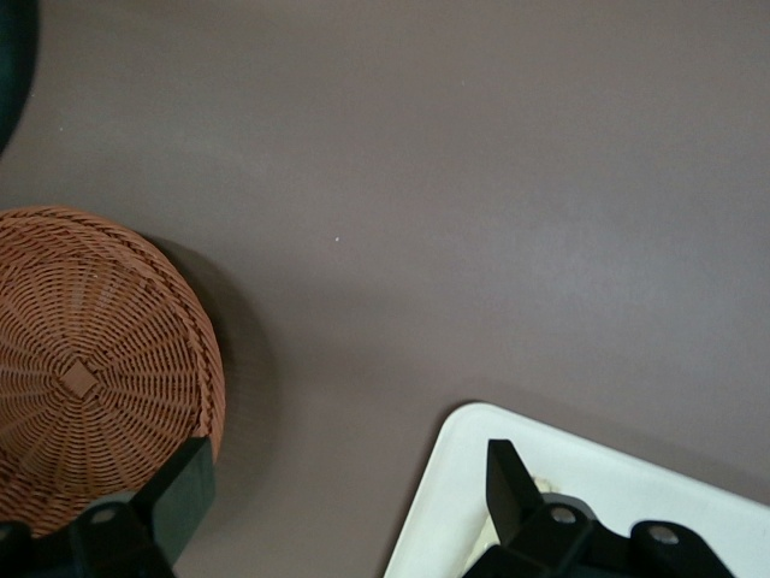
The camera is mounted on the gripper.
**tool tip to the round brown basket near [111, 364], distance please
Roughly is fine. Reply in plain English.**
approx 333mm

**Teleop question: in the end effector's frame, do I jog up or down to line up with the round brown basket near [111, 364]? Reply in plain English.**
The gripper should go down.

